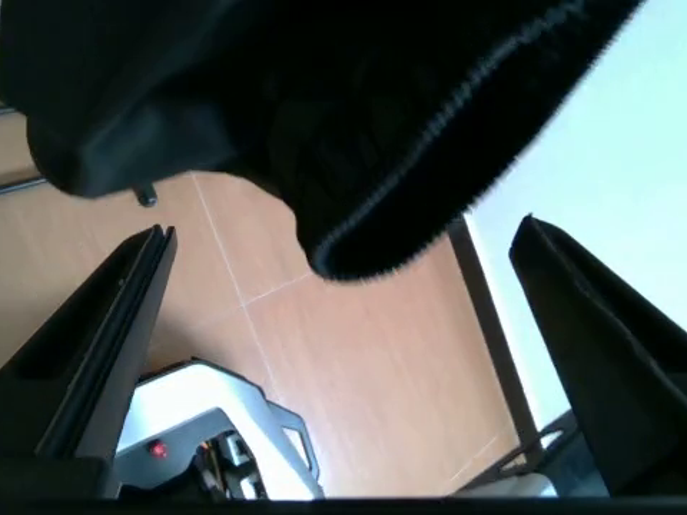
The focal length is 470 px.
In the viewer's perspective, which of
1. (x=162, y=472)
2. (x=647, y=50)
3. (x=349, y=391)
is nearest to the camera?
(x=162, y=472)

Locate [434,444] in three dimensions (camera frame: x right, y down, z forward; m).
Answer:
(0.286, 0.595, 1.508)

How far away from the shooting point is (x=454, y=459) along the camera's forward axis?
1.548 m

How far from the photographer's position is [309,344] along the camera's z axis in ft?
4.293

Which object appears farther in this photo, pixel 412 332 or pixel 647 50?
pixel 412 332

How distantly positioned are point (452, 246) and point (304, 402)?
0.793m

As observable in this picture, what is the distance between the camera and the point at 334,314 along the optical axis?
4.500 feet

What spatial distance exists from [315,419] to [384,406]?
0.243 metres

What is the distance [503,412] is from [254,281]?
1.060 meters

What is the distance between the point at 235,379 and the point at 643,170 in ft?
3.631

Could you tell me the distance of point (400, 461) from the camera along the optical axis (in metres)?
1.424

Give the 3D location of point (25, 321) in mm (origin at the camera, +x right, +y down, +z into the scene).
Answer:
(-668, 134, 925)

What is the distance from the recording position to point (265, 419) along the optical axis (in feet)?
3.122

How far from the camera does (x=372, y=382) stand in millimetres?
1411

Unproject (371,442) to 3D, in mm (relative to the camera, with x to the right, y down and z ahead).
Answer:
(79, 542, 1374)

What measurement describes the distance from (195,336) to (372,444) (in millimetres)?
623

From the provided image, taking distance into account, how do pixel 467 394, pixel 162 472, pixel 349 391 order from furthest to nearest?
1. pixel 467 394
2. pixel 349 391
3. pixel 162 472

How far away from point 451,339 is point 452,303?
12.4 cm

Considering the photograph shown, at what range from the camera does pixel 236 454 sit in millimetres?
946

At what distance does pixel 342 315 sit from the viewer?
1.387m

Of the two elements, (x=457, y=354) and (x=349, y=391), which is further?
(x=457, y=354)

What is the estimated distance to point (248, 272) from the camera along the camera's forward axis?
123.3 cm

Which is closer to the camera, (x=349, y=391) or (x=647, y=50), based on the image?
(x=647, y=50)
